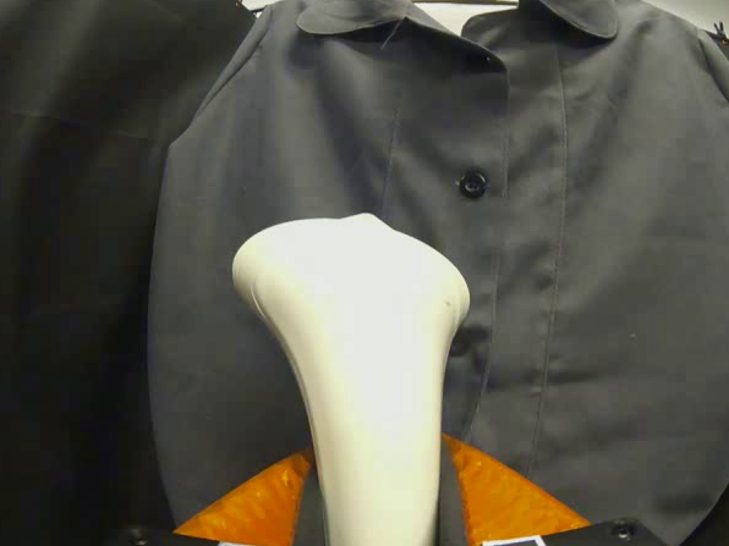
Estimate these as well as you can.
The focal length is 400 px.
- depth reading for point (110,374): 68.6 centimetres
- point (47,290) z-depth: 55.2 centimetres
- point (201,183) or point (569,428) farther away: point (201,183)
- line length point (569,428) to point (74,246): 79.3 centimetres
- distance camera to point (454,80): 22.2 centimetres
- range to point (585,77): 20.2 centimetres
